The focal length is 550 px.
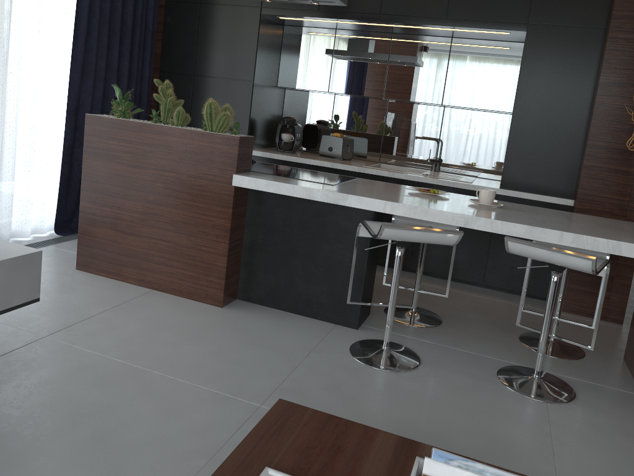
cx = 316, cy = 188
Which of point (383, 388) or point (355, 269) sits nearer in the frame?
point (383, 388)

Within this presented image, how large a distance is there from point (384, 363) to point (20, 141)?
287 cm

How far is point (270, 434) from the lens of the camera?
1.36 metres

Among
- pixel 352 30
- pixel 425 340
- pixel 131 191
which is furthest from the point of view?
pixel 352 30

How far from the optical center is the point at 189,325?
2.77 metres

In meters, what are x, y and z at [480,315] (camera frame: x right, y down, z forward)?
(1.03, 0.80, 3.47)

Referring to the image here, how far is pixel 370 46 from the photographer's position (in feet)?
15.3

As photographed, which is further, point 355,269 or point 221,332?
point 355,269

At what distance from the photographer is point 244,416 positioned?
203 cm

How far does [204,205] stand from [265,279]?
553 mm

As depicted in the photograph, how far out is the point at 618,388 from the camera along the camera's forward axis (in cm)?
267

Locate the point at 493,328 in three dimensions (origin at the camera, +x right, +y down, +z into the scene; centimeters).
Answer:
(106, 83, 327)

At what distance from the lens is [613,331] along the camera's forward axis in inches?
137

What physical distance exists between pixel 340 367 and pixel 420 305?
1150mm

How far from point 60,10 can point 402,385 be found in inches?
133

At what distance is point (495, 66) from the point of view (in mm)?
4334

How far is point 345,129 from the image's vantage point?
5.00 m

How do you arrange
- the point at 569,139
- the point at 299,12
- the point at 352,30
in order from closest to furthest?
1. the point at 569,139
2. the point at 299,12
3. the point at 352,30

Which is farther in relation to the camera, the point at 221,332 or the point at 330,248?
the point at 330,248

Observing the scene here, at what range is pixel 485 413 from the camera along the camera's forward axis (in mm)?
2270

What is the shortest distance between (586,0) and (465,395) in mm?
2755

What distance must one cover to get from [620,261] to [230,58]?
3.29 meters

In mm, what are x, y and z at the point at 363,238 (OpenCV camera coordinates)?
(250, 263, 2929)
